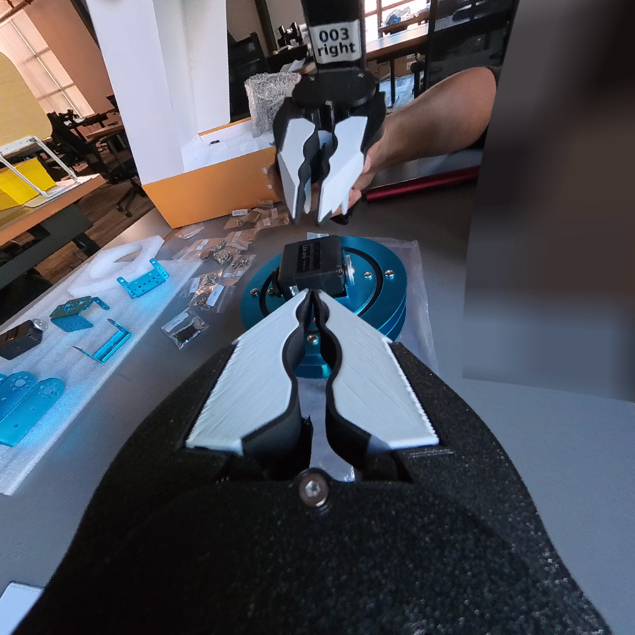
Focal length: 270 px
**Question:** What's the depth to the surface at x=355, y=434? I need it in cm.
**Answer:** 6.8

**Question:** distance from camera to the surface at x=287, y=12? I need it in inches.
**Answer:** 181.4

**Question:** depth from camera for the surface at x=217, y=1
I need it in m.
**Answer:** 0.519

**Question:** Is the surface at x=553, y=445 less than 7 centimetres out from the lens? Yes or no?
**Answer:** no

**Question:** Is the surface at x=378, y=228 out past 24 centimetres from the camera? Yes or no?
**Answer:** yes

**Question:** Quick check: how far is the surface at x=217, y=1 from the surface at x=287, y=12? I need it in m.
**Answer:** 6.207

